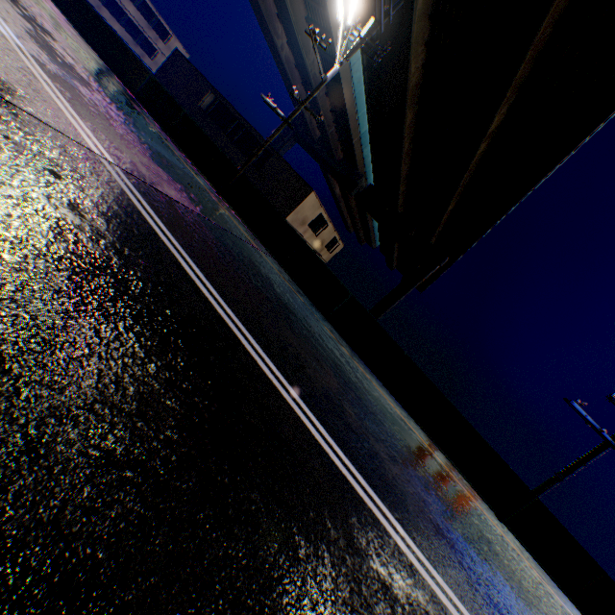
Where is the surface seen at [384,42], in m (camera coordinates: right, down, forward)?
(5.07, -17.34, 20.14)

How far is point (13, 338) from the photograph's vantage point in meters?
1.66

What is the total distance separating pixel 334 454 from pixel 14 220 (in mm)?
3803

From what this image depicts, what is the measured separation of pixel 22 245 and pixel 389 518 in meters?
4.47

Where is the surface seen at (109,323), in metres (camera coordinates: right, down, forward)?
(-1.49, 0.12, 2.31)

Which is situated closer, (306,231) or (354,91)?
(306,231)

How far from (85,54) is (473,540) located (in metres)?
19.3

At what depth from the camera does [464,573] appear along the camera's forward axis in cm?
427

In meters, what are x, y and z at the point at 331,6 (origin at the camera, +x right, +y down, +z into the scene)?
(1.76, -22.52, 22.98)

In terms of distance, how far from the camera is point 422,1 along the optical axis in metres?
16.4

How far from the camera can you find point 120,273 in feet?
9.56

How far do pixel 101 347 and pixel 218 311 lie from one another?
2.02 metres

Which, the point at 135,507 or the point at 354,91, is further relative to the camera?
the point at 354,91

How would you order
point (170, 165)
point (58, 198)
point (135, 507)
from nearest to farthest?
point (135, 507) → point (58, 198) → point (170, 165)

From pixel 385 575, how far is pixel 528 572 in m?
7.77

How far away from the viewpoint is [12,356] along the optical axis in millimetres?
1584

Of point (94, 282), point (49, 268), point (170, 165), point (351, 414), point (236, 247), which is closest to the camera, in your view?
point (49, 268)

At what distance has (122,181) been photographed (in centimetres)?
481

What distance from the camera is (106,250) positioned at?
3.01 meters

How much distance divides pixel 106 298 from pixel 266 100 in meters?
12.7

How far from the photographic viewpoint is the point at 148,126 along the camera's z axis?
11281mm

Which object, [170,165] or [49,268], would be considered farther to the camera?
[170,165]

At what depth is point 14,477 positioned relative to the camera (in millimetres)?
1249
